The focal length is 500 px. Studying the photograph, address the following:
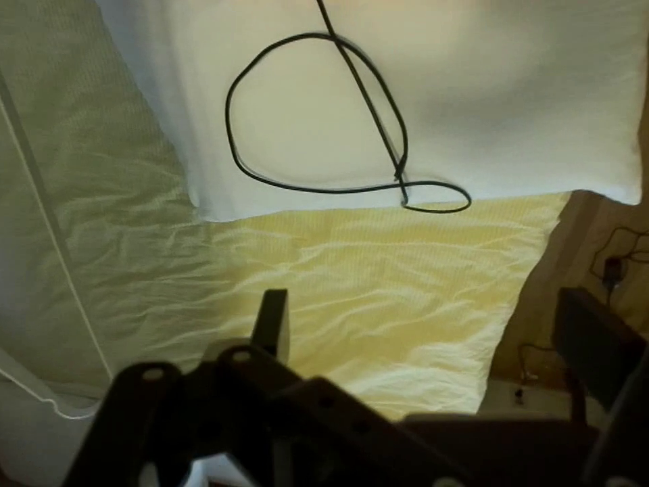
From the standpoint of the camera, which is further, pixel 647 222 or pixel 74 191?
pixel 647 222

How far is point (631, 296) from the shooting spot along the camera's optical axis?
6.074 feet

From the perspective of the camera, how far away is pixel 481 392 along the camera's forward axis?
1161 millimetres

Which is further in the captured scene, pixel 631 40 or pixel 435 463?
pixel 631 40

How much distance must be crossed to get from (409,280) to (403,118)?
0.417 m

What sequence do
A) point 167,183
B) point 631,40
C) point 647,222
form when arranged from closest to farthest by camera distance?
point 631,40, point 167,183, point 647,222

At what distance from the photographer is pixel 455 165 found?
0.642m

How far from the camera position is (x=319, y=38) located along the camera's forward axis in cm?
58.3

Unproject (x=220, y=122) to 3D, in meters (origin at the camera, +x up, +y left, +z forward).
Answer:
(0.166, 0.142, 0.680)

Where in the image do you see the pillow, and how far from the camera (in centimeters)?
[505, 88], 57.0 centimeters

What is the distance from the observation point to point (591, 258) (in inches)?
70.46

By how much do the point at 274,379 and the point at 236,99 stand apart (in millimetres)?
598

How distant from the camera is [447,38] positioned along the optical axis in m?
0.552

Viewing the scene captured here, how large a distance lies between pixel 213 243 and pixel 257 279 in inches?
4.82

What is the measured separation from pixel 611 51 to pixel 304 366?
897 mm

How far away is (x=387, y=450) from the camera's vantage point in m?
0.078

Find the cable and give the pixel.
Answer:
[227,111]

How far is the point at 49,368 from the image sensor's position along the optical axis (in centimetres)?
142.5

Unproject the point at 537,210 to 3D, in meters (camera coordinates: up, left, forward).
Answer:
(0.055, -0.356, 0.824)
